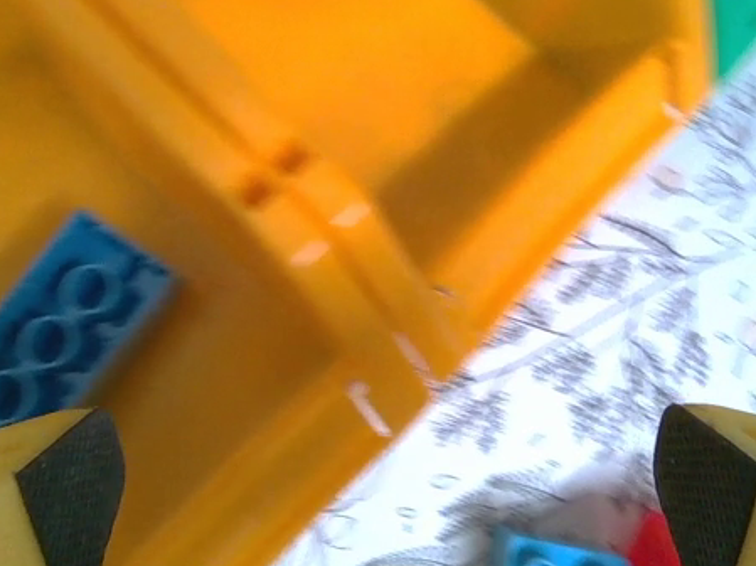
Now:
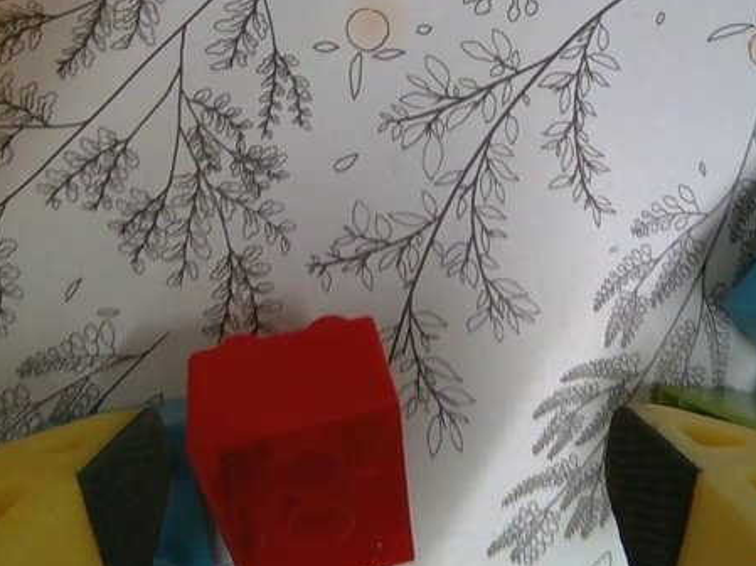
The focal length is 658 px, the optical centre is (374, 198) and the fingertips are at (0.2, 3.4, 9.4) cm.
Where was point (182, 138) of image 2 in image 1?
[620, 365]
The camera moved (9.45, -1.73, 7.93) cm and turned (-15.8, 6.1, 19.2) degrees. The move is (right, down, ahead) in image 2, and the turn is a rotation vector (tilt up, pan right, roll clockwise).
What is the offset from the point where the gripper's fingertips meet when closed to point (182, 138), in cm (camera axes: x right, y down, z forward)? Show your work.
In image 1: (620, 365)
Lens distortion: small
Without the rotation = (620, 365) rotated by (15.8, -6.1, -19.2) degrees = (550, 107)
Parallax in x = 550 - 182 = 368 px
Pixels from centre = 550 - 374 = 176 px
Depth = (focal length * move right - pixels from centre * move ahead) / parallax = (658 * 9.45 - 176 * 7.93) / 368 = (6218.1 - 1395.68) / 368 = 4822.42 / 368 = 13.1 cm
Right of the camera = (x - centre x) * depth / focal length = (182 - 374) * 13.1 / 658 = -3.8 cm
Down from the camera = (y - centre y) * depth / focal length = (138 - 198) * 13.1 / 658 = -1.2 cm
From the fingertips = (right, down, depth) - fingertips = (-3.8, -1.2, 13.1) - (0.2, 3.4, 9.4) = (-4.0, -4.6, 3.7) cm
If I closed now, would that point be between the fingertips? no
